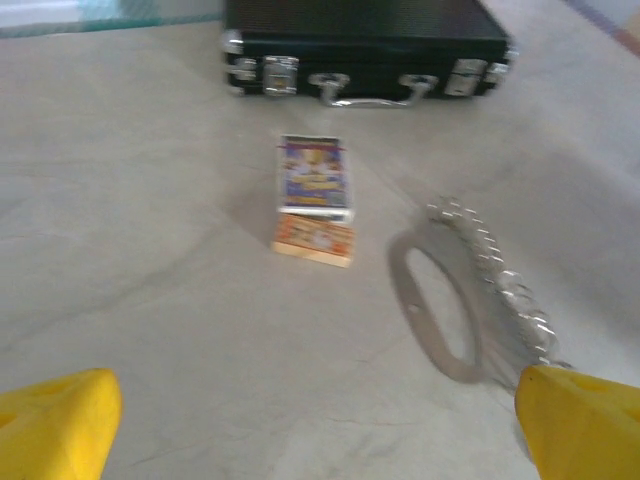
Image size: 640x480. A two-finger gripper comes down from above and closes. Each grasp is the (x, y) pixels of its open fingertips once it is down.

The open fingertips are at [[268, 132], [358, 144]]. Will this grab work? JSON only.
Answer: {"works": false, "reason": "misses"}

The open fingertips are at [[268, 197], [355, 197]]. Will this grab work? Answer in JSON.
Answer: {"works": true}

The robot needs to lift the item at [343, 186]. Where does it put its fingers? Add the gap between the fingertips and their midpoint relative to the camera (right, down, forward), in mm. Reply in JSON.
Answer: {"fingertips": [[264, 197], [359, 202]], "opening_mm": 82, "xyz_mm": [-1, -35, 338]}

